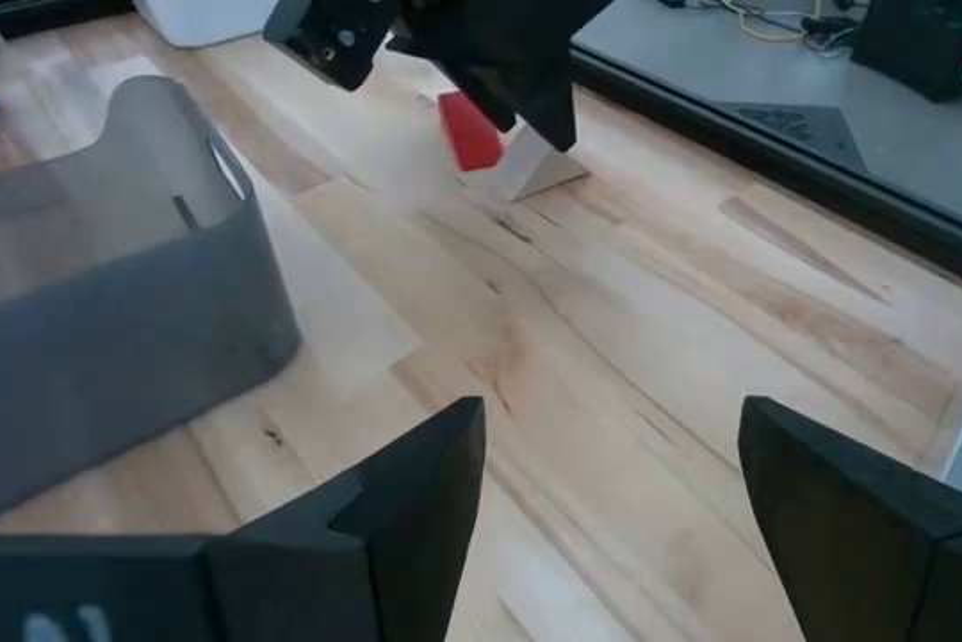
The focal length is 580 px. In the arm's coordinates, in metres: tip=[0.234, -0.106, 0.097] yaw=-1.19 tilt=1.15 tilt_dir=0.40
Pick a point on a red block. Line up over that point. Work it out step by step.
Red block: at (467, 131)
Where the gripper would land: (607, 621)
Offset right in the picture ≈ -0.077 m
Offset up in the picture ≈ 0.284 m
Picture right, in the arm's axes = (cos(yaw), sin(yaw)) = (cos(-1.19), sin(-1.19)) = (0.372, -0.928)
Picture up, in the arm's axes = (-sin(yaw), cos(yaw)) = (0.928, 0.372)
Move = offset right × picture right + offset up × picture up = -0.077 × (0.372, -0.928) + 0.284 × (0.928, 0.372) = (0.235, 0.177) m
Goal = tip + move = (0.234, -0.106) + (0.235, 0.177) = (0.469, 0.071) m
Distance to move = √(0.235² + 0.177²) = 0.294 m
Already lined up (within 0.02 m)? 0.294 ≥ 0.02, so no
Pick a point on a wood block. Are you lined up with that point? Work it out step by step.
Wood block: at (540, 172)
Where the gripper would land: (607, 621)
Offset right in the picture ≈ -0.029 m
Offset up in the picture ≈ 0.253 m
Picture right, in the arm's axes = (cos(yaw), sin(yaw)) = (cos(-1.19), sin(-1.19)) = (0.372, -0.928)
Picture up, in the arm's axes = (-sin(yaw), cos(yaw)) = (0.928, 0.372)
Move = offset right × picture right + offset up × picture up = -0.029 × (0.372, -0.928) + 0.253 × (0.928, 0.372) = (0.224, 0.121) m
Goal = tip + move = (0.234, -0.106) + (0.224, 0.121) = (0.458, 0.015) m
Distance to move = √(0.224² + 0.121²) = 0.255 m
Lined up (within 0.02 m)? 0.255 ≥ 0.02, so no
